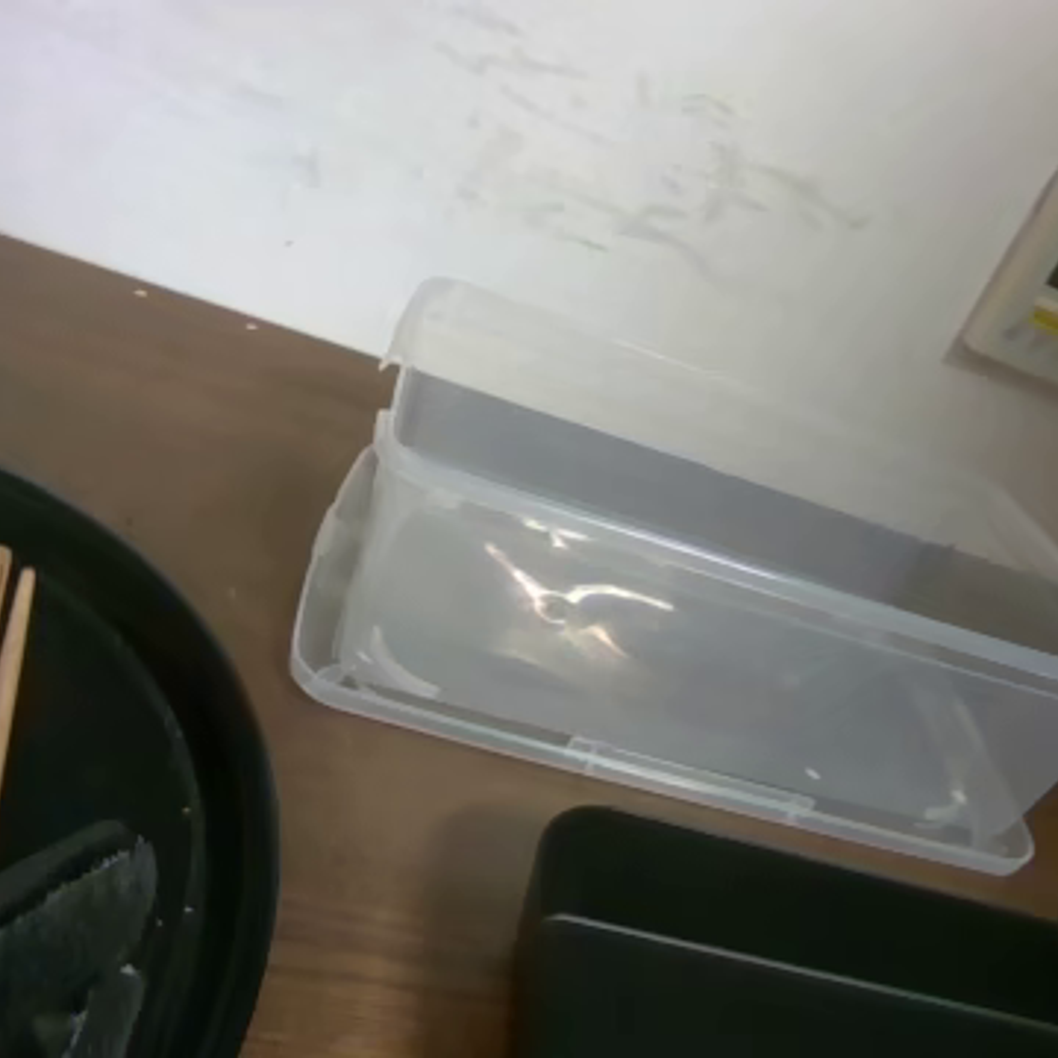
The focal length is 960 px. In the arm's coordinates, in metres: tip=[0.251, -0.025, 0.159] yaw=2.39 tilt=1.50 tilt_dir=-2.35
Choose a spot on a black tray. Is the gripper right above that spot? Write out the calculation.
Black tray: pixel (136, 750)
Going straight down, the gripper lands: below the image
Offset right in the image: about -0.088 m
Offset up in the image: about 0.150 m
Image right, in the arm's axes = (cos(yaw), sin(yaw)) = (cos(2.39), sin(2.39)) = (-0.731, 0.683)
Image up, in the arm's axes = (-sin(yaw), cos(yaw)) = (-0.683, -0.731)
Move = offset right * image right + offset up * image up = -0.088 * (-0.731, 0.683) + 0.150 * (-0.683, -0.731) = (-0.038, -0.170) m
Target = tip + move = (0.251, -0.025) + (-0.038, -0.170) = (0.213, -0.195) m
Distance to move = sqrt((-0.038)^2 + (-0.170)^2) = 0.174 m
Lined up (within 0.02 m)? 0.174 >= 0.02, so no
